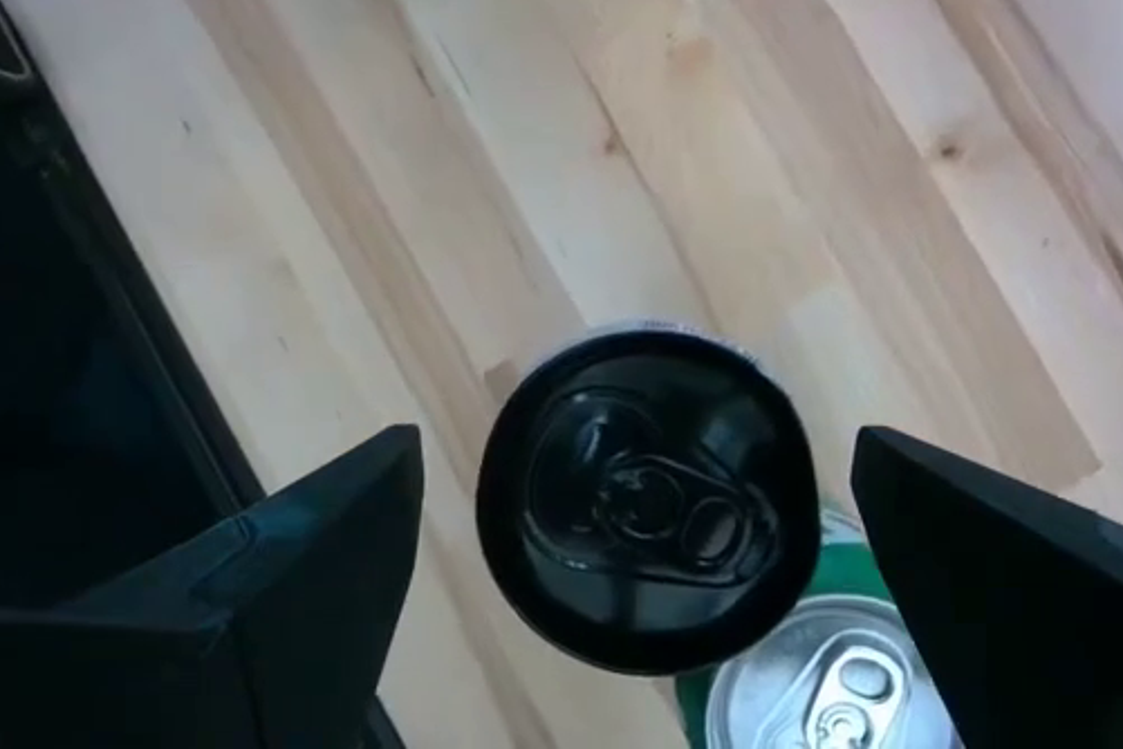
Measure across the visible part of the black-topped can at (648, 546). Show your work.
True size: about 5.7 cm
Endpoints: (648, 333), (648, 673)
Apparent size = 673 - 333 = 340 px
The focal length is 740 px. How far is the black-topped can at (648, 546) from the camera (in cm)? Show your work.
Depth = focal length * true size / apparent size = 740 * 5.7 / 340 = 12.4 cm
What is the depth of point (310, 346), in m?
0.285
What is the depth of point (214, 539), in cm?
7.1
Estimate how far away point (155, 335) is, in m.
0.288
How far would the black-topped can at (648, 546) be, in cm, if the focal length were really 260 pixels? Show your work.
Depth = focal length * true size / apparent size = 260 * 5.7 / 340 = 4.4 cm
